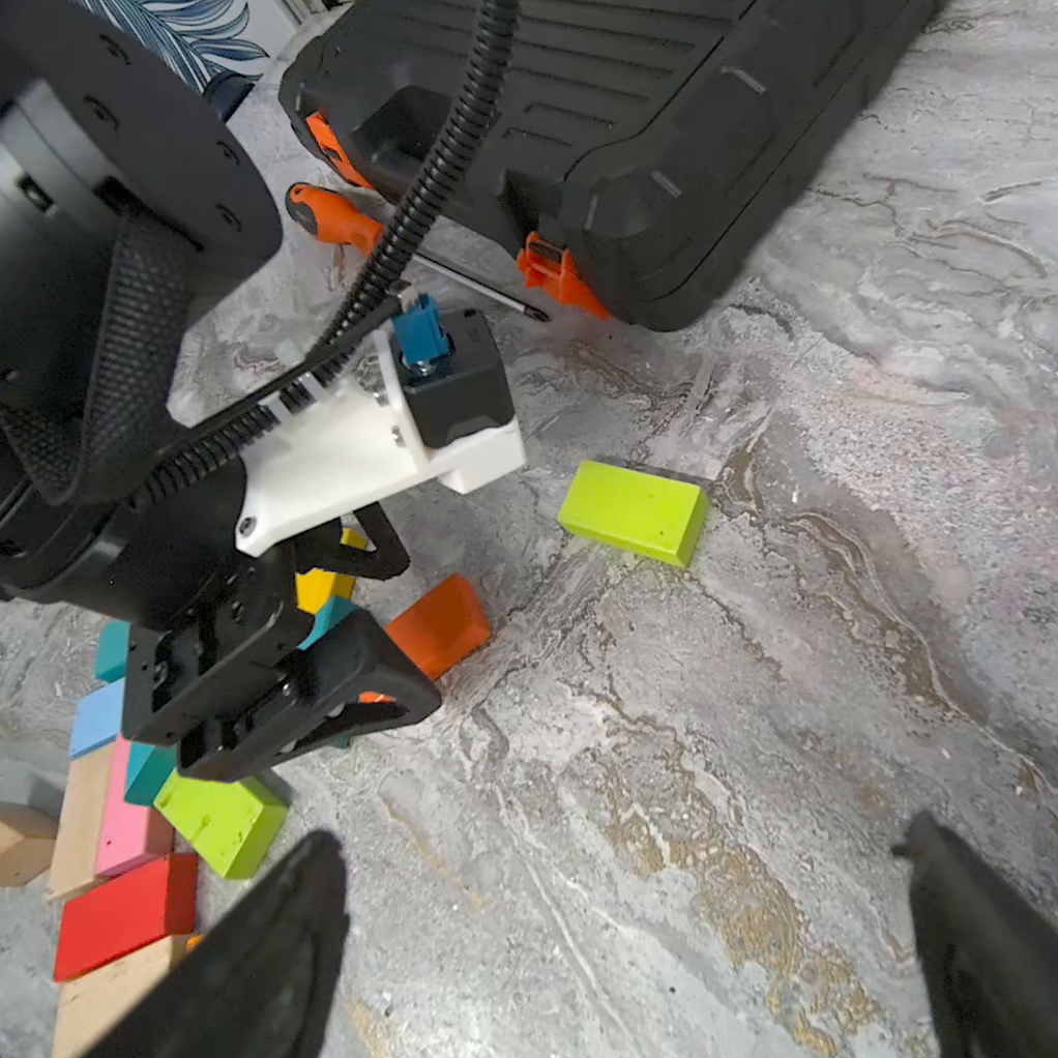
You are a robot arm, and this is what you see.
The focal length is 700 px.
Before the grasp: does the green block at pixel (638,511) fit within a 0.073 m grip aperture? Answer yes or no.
yes

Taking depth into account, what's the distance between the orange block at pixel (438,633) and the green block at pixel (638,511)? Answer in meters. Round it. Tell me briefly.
roughly 0.10 m

